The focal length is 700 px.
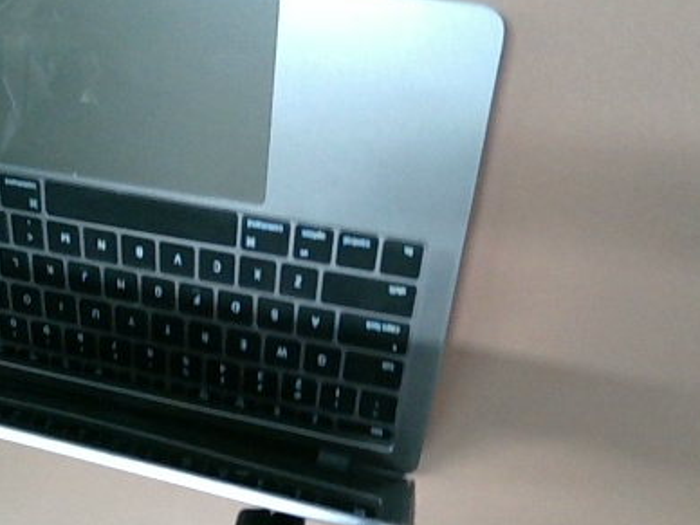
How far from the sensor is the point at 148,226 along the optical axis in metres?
0.309

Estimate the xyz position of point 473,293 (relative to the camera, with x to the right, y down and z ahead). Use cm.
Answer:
(5.3, 1.3, 30.1)

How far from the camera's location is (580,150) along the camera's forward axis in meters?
0.274

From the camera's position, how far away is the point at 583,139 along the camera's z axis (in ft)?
0.892

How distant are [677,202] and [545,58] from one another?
0.248 feet

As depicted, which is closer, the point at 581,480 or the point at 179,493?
the point at 581,480

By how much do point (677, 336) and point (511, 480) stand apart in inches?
4.00

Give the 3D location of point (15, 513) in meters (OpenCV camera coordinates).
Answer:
(-0.203, 0.152, 0.406)

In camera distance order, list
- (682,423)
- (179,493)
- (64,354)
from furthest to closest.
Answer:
(179,493) → (64,354) → (682,423)

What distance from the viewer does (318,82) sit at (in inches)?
10.83

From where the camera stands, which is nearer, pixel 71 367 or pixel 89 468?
pixel 71 367

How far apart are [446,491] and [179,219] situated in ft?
0.600

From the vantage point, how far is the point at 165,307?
0.323 metres

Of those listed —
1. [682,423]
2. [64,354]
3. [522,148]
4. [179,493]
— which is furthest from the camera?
[179,493]

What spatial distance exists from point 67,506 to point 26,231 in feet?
0.571

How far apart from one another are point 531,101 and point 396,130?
0.170 ft

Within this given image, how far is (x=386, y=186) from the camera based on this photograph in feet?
0.934

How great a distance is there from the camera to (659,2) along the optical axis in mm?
252

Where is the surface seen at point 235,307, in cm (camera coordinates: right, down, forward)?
(-5.2, 2.1, 31.6)

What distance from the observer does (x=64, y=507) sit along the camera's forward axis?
1.300 feet

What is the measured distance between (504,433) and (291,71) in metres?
0.187

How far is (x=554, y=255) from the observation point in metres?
0.289
